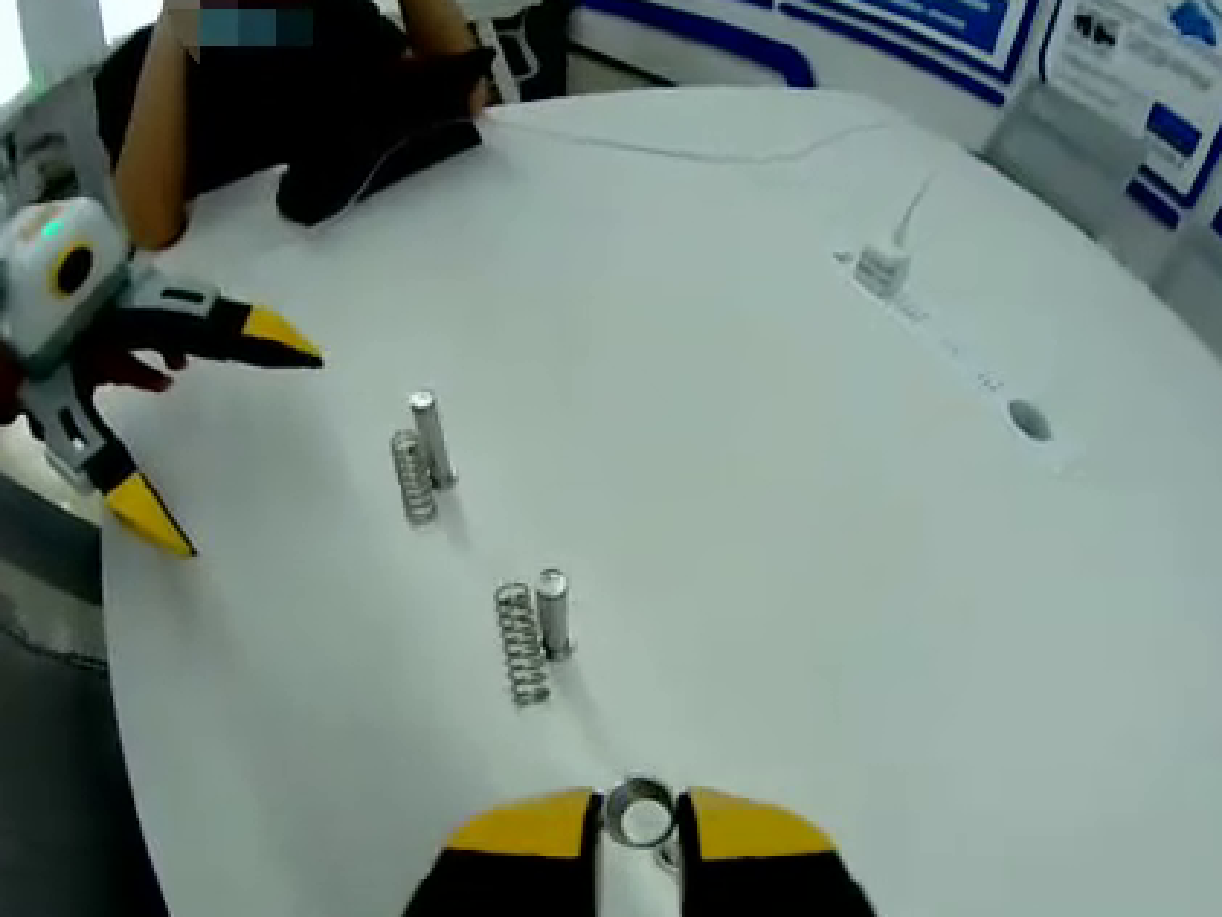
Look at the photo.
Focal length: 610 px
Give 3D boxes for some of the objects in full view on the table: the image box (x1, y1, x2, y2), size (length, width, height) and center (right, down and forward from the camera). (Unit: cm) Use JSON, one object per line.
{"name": "silver metal cylinder", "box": [537, 569, 575, 659], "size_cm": [1.1, 0.9, 5.8], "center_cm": [-2.2, 6.4, 23.3]}

